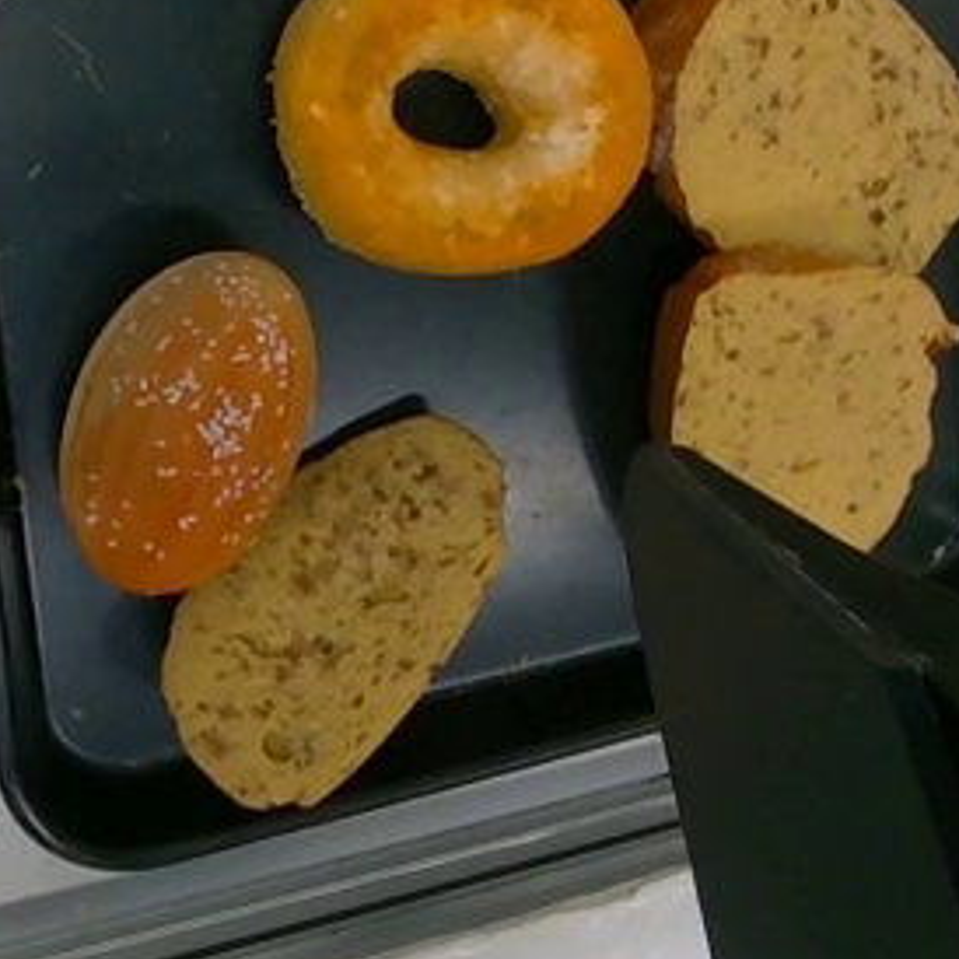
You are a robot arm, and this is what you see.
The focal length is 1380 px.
1. Would the black tray at pixel [43, 85] be left of centre in a horizontally flipped copy of this image?
no
2. If a spotlight sweeping sideways lit the orange bun first and then the donut, which way was it moving, right or left?
right
3. If the orange bun and the donut exchange spots in this image, where does the donut sit relative to the orange bun, left or right?
left
4. If the robot grabbed at the view's centre and missed the black tray at pixel [43, 85], which way should the next attempt move, left or right?
left
5. If you scatter-plot the objects' pixel coordinates on matplotlib's default y-up axes without inverting them, which of the donut or the orange bun is plotted higher?
the orange bun
